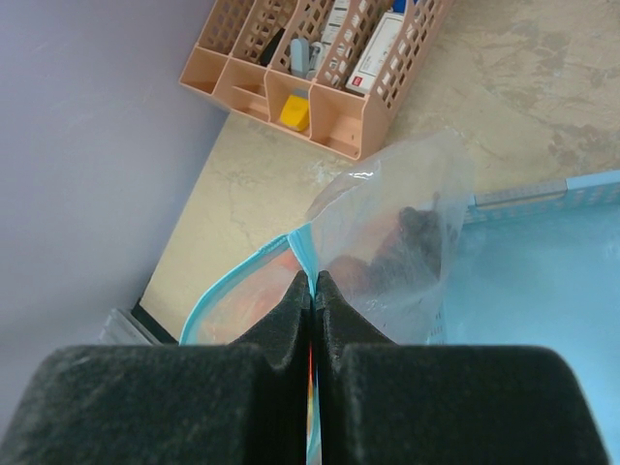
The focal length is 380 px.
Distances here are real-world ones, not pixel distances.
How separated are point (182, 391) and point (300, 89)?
0.53m

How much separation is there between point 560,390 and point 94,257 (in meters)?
0.71

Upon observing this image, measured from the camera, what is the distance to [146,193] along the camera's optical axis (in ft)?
2.14

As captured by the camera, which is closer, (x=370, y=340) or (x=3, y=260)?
(x=370, y=340)

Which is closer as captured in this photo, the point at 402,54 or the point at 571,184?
the point at 571,184

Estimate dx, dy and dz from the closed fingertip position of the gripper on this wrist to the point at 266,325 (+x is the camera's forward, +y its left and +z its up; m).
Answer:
(-0.060, 0.011, -0.005)

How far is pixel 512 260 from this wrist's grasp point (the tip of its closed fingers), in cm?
35.6

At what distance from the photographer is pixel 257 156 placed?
24.34 inches

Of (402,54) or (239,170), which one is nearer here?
(402,54)

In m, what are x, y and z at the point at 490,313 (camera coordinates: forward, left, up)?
(0.429, -0.198, -0.086)

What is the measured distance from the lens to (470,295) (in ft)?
1.45

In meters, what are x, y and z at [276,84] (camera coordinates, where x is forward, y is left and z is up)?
(0.531, 0.056, 0.214)

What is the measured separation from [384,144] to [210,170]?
31.1 cm

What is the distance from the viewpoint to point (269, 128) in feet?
2.00

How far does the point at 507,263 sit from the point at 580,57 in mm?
250

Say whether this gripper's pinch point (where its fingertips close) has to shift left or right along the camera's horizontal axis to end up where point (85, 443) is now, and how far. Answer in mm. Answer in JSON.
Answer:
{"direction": "left", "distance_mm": 17}

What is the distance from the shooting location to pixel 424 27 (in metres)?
0.48

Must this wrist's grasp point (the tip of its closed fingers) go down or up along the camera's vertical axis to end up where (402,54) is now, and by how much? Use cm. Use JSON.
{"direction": "up", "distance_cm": 24.0}

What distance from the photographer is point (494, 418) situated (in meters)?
0.03

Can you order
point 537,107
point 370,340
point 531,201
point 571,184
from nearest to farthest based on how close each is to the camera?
1. point 370,340
2. point 571,184
3. point 531,201
4. point 537,107

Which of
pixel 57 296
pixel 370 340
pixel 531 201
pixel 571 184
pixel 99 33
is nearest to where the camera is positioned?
pixel 370 340

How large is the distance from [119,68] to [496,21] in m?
0.51

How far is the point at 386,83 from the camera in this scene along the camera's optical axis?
1.526 ft

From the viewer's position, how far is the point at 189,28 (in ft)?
1.91

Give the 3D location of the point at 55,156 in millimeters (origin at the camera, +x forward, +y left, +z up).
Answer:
(516, 358, 111)

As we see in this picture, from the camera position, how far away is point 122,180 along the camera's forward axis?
60.7 cm

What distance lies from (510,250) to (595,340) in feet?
0.39
